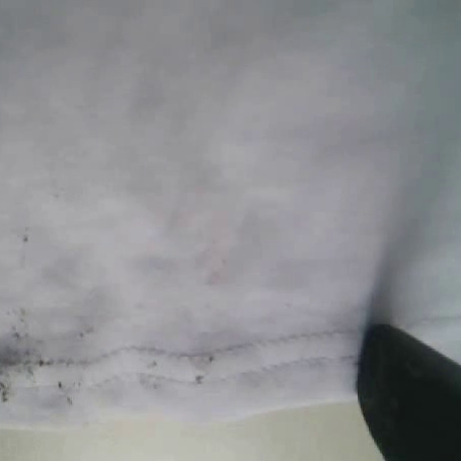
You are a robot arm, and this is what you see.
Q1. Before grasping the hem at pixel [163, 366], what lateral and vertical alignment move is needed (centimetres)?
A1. 0.1 to the left, then 0.1 down

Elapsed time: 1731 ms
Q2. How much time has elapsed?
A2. The elapsed time is 1731 ms.

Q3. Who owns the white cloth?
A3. The photo doesn't show who owns the cloth, so I can't tell.

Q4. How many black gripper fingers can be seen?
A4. One black gripper finger can be seen.

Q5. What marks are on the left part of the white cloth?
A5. Small dark specks

